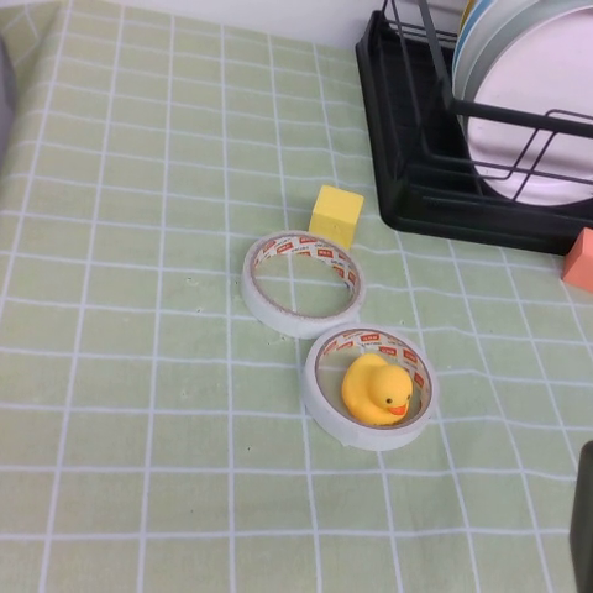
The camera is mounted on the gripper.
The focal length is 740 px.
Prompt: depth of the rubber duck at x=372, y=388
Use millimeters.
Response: Estimated at 485 mm.

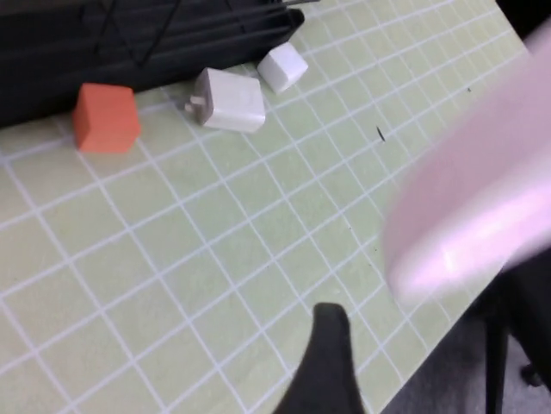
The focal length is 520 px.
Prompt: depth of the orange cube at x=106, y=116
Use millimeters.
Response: Estimated at 368 mm.

